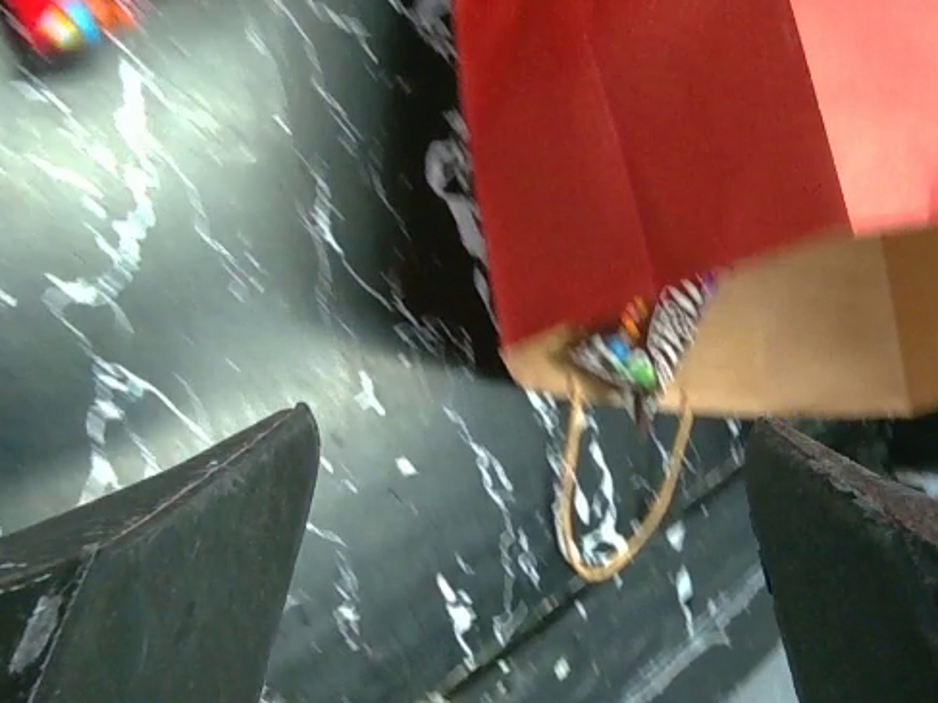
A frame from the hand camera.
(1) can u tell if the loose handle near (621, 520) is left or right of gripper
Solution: right
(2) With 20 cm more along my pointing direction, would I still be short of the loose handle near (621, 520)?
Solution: No
